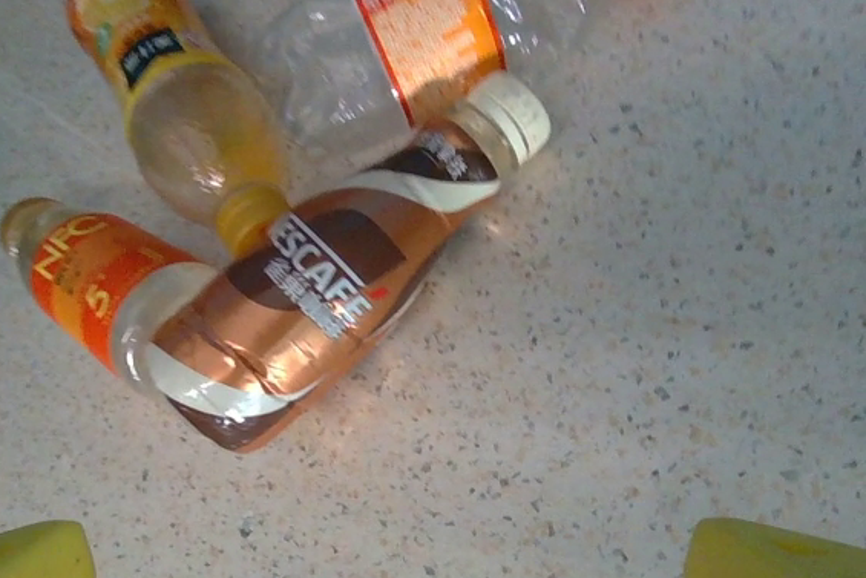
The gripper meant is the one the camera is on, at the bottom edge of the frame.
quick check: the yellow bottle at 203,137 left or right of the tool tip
Left.
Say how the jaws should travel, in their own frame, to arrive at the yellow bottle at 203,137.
Left 7.3 centimetres, up 3.5 centimetres, forward 18.2 centimetres.
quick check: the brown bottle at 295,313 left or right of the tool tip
Left.
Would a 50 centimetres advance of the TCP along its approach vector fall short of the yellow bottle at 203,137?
No.
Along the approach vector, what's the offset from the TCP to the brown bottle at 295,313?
Approximately 10.7 centimetres.
